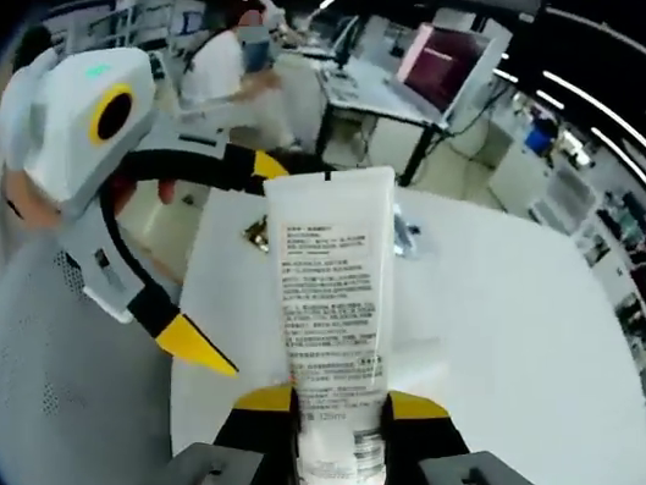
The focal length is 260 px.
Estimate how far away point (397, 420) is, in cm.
8.0
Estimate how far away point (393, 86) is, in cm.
58.4
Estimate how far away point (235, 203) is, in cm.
34.3
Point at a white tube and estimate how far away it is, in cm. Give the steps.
Pixel: (331, 225)
Opposite edges: (286, 347), (390, 347)
Size in pixels = 390 - 286 = 104 px
Physical size ≈ 4.2 cm
Depth = focal length * physical size / size in pixels = 260 * 4.2 / 104 = 10.5 cm
